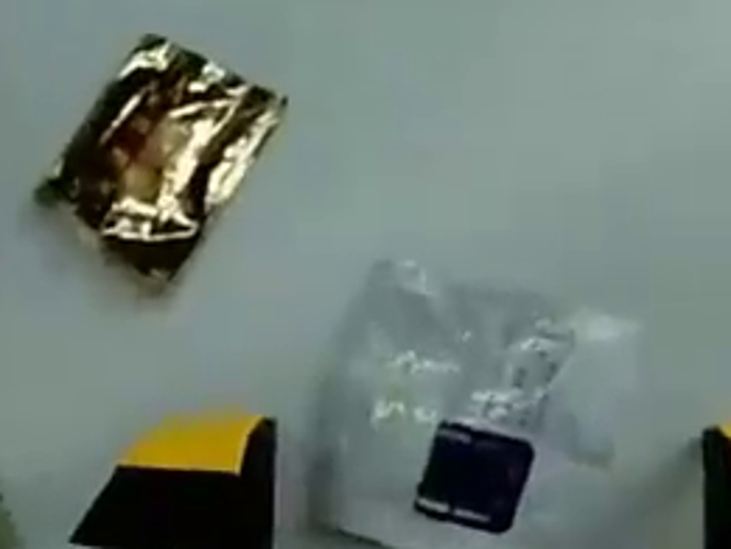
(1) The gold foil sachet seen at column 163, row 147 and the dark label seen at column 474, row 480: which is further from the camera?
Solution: Of the pair the gold foil sachet seen at column 163, row 147 and the dark label seen at column 474, row 480, the one farther out is the gold foil sachet.
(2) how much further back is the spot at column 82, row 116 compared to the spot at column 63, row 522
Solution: Compared with the spot at column 63, row 522, the spot at column 82, row 116 is farther from the lens by 27 millimetres.
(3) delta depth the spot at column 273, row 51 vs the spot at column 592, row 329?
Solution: Compared with the spot at column 592, row 329, the spot at column 273, row 51 is farther from the lens by 33 millimetres.
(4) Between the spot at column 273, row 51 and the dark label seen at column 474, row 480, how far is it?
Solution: The segment joining the dark label seen at column 474, row 480 and the spot at column 273, row 51 has a length of 123 millimetres.
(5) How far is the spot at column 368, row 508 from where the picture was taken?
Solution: The camera is separated from the spot at column 368, row 508 by 127 millimetres.
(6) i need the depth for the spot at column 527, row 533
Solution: The distance from the camera to the spot at column 527, row 533 is 119 millimetres.
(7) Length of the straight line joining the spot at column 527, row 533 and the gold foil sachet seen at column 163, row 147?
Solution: The distance separating the spot at column 527, row 533 and the gold foil sachet seen at column 163, row 147 is roughly 133 millimetres.
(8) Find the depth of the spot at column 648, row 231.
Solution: From the lens, the spot at column 648, row 231 is about 128 millimetres away.
